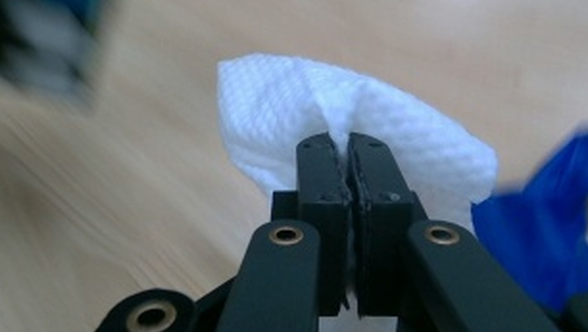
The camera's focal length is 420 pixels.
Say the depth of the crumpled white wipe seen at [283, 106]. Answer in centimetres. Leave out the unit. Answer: 11.9
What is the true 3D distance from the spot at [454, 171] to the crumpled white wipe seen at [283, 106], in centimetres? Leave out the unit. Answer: 4.9
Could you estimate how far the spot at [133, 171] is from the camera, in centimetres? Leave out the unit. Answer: 21.8
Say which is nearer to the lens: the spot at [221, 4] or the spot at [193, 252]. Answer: spot at [193, 252]
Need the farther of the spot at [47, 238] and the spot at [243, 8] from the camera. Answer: spot at [243, 8]
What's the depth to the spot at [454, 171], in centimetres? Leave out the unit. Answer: 10.4
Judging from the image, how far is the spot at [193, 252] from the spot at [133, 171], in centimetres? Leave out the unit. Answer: 6.2
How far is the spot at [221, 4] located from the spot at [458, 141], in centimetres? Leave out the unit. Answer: 26.0
